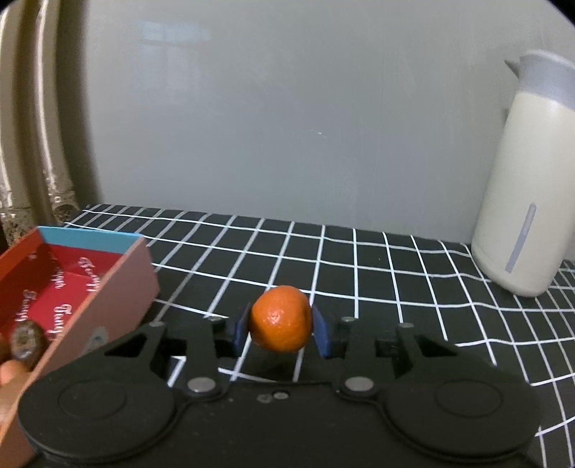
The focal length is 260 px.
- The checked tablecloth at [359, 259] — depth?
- About 10.5 inches
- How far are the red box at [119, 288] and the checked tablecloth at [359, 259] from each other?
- About 8.7 inches
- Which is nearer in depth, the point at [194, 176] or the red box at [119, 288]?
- The red box at [119, 288]
